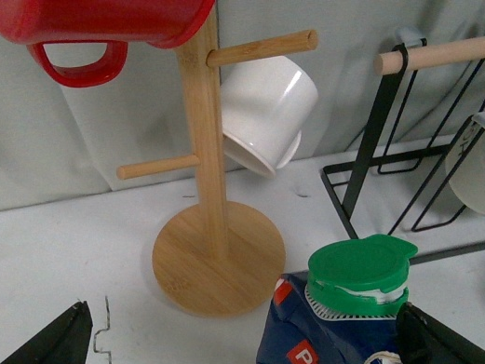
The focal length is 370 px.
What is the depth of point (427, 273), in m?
0.335
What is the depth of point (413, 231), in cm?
34.9
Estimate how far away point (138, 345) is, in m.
0.318
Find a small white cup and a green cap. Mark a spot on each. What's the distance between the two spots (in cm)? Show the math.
Small white cup: pixel (269, 95), depth: about 24.6 cm
Green cap: pixel (357, 275), depth: about 12.1 cm
Gap in the image plane: about 10.4 cm
Depth gap = 24.6 - 12.1 = 12.5 cm
Distance = sqrt(gap in the image plane^2 + depth gap^2) = sqrt(10.4^2 + 12.5^2) = 16.3 cm
